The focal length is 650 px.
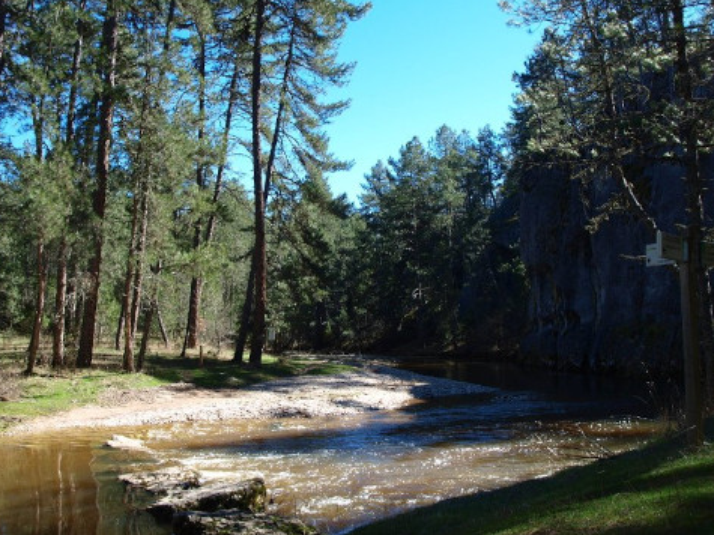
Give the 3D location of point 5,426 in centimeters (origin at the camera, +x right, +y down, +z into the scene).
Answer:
(-784, 353, 1457)

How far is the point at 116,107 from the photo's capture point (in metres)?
23.0

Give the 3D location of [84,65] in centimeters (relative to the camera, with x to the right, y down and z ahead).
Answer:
(-868, -645, 2079)

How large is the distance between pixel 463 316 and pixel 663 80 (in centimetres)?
3570

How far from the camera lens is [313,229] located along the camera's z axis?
97.8 feet

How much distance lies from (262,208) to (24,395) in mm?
12623

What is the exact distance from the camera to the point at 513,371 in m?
35.7

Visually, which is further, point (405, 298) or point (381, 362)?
point (405, 298)

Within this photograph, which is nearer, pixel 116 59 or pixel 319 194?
pixel 116 59

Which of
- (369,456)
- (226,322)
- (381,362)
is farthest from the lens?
(226,322)

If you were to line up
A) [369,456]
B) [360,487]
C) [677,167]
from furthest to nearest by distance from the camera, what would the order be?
[677,167] → [369,456] → [360,487]

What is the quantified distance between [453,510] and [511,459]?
506 centimetres

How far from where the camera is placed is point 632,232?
110 ft

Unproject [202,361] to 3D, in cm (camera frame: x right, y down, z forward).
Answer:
(-610, 370, 2574)

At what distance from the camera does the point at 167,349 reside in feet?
107

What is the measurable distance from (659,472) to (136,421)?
13588 millimetres

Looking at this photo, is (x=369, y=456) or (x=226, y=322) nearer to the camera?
(x=369, y=456)

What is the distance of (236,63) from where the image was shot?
2882 cm

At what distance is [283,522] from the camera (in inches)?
312

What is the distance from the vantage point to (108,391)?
18.8 meters

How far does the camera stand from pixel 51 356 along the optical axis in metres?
22.3

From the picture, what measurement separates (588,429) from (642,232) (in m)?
20.0

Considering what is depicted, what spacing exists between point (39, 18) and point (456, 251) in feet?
135
